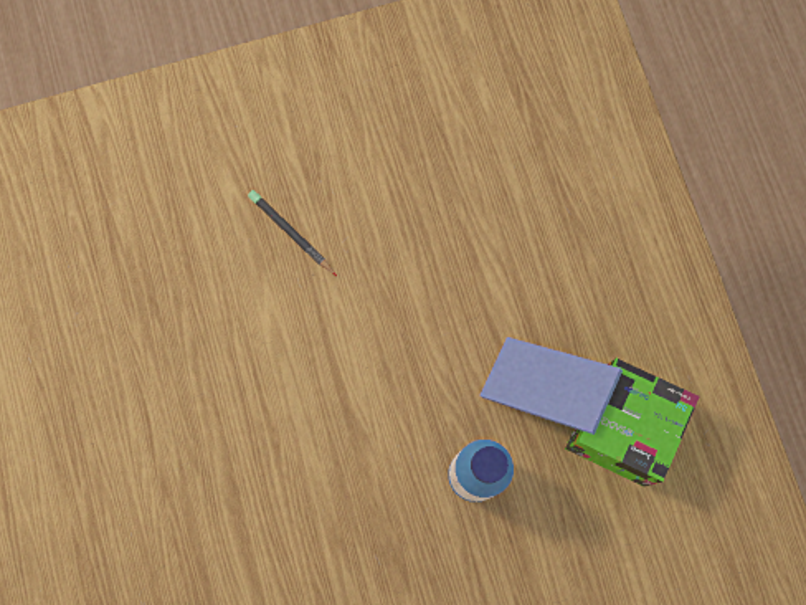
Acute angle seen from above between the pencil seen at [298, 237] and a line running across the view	44 degrees
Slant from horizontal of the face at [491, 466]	0 degrees
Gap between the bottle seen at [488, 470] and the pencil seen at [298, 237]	20.6 cm
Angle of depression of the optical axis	77 degrees
